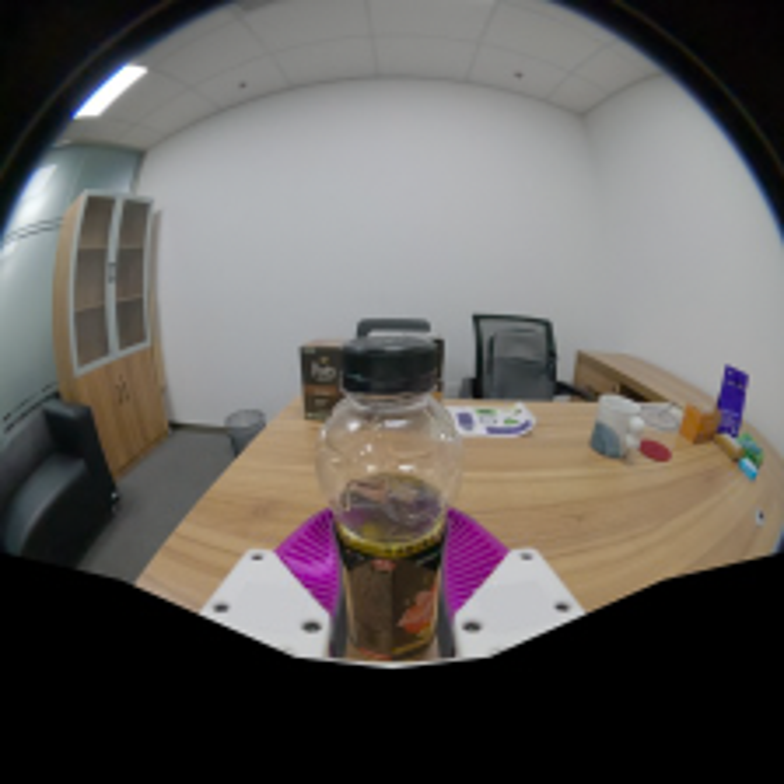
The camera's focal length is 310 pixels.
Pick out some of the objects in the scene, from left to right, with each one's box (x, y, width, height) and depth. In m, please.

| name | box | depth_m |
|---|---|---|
| gray trash can | [224, 410, 42, 45] | 1.811 |
| dark brown box | [301, 340, 42, 80] | 0.549 |
| black mesh office chair | [462, 315, 130, 84] | 1.243 |
| wooden cabinet | [574, 350, 140, 56] | 0.905 |
| white mug | [592, 396, 52, 62] | 0.415 |

